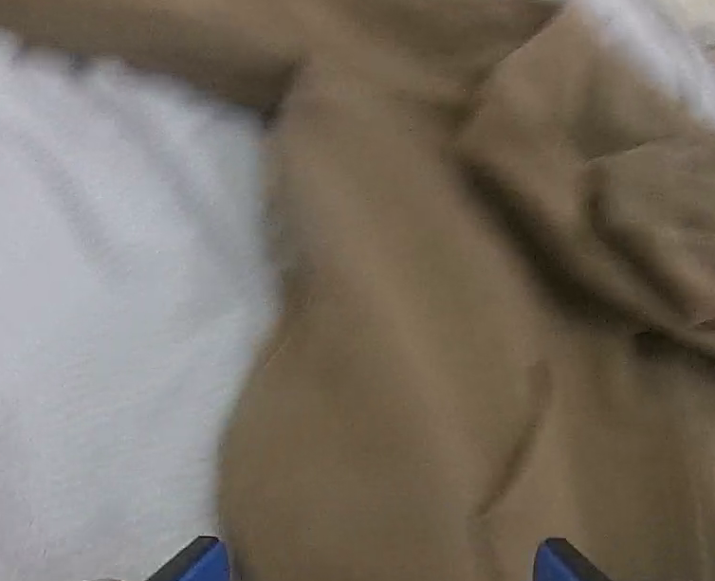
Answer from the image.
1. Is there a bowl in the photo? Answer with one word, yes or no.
No
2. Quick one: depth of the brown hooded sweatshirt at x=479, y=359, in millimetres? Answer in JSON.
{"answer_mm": 380}
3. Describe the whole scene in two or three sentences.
A brown fabric item that looks like a garment lies spread over a white, lightly wrinkled cloth surface. The brown fabric is folded and bunched toward the right side. The blue and black tips of the gripper show at the bottom edge.
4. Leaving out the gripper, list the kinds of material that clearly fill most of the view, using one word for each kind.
Fabric
